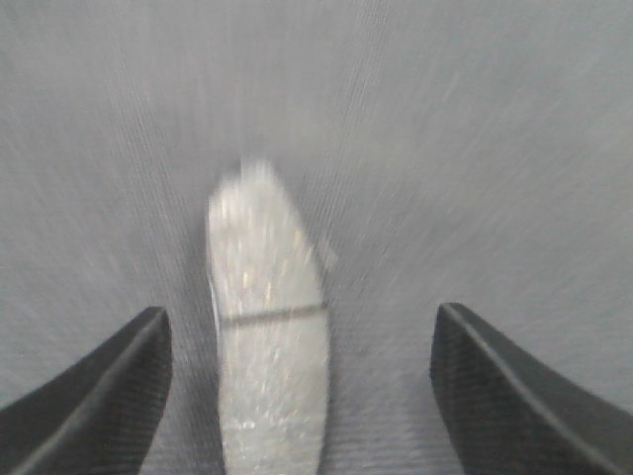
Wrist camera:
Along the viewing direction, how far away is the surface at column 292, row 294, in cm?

About 15.6 centimeters

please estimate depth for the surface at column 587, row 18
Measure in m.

About 0.216 meters

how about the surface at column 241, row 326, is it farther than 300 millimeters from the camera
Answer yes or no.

No

